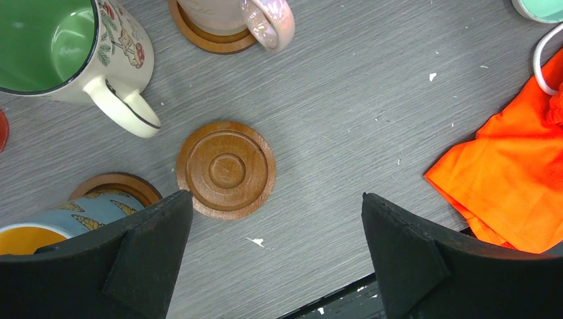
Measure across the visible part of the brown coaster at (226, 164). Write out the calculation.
Real size ≈ 10.9 cm
Opposite edges: (197, 129), (256, 210)
Size in the image = √((256 − 197)² + (210 − 129)²) = 100 px
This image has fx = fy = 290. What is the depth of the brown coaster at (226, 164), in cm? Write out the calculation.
Distance = focal length × real size ÷ size in the image = 290 × 10.9 ÷ 100 = 31.6 cm
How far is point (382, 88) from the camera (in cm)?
32.9
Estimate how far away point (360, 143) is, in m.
0.334
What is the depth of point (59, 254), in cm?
6.3
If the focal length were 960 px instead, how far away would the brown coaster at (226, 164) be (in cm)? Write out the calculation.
Distance = focal length × real size ÷ size in the image = 960 × 10.9 ÷ 100 = 104.6 cm
